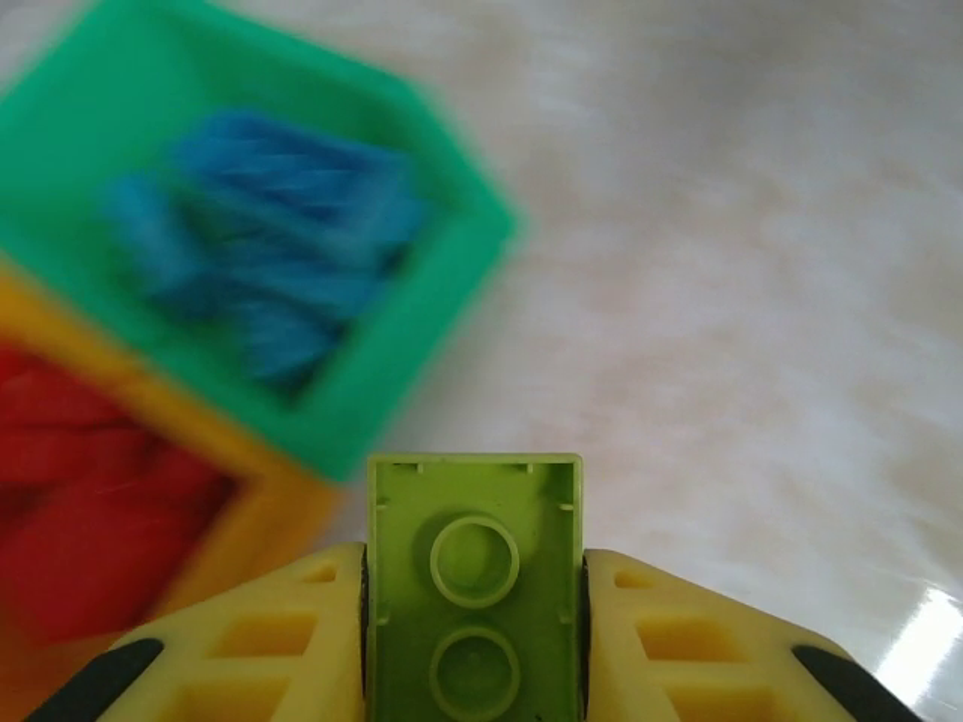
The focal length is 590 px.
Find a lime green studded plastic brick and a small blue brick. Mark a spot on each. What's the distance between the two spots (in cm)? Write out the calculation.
Lime green studded plastic brick: pixel (473, 534), depth ≈ 8.5 cm
Small blue brick: pixel (166, 251), depth ≈ 23.4 cm
Gap across the image ≈ 14.0 cm
Depth gap = 23.4 − 8.5 = 14.9 cm
Distance = √(gap across the image² + depth gap²) = √(14.0² + 14.9²) = 20.4 cm
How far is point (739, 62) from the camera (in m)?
0.275
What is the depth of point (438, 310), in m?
0.212
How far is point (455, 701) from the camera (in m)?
0.082
